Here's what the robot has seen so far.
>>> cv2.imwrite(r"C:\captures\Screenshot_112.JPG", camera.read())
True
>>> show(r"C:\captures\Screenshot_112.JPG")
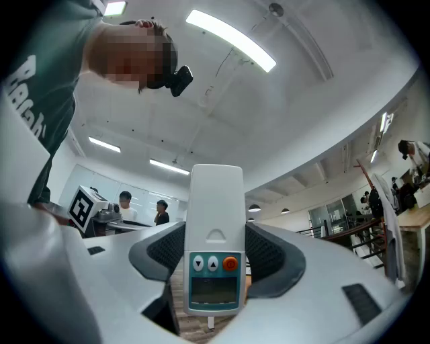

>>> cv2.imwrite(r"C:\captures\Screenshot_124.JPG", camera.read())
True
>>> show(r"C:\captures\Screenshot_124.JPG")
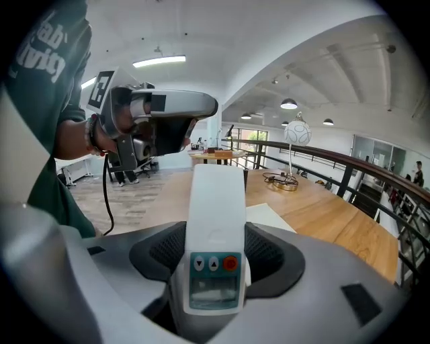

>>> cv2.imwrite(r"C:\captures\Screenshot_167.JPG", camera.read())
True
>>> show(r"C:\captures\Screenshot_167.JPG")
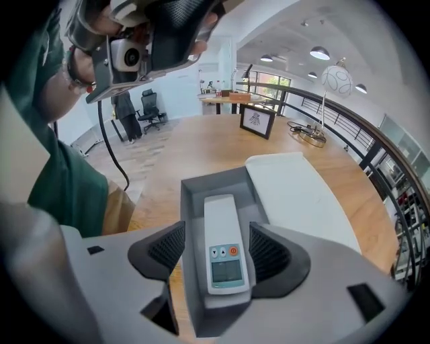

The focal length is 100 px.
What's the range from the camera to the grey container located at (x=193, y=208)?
0.2 m.

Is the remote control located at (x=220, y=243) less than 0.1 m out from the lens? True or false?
False.

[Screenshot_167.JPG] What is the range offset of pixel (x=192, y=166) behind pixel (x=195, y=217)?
0.1 m.

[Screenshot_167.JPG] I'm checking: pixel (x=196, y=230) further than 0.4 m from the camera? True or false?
False.

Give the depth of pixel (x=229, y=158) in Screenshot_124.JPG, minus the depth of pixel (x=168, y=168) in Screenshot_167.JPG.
1.1 m.

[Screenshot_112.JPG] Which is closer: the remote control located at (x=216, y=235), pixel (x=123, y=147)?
The remote control located at (x=216, y=235).

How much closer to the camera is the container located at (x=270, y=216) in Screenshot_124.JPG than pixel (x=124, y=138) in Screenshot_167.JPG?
2.0 m.

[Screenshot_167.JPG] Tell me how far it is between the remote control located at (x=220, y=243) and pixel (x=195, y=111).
3.5 m.

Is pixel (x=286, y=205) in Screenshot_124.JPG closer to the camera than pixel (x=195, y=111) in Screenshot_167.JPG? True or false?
True.

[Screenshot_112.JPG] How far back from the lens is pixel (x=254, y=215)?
7.5 m.

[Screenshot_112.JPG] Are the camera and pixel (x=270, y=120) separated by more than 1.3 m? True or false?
True.

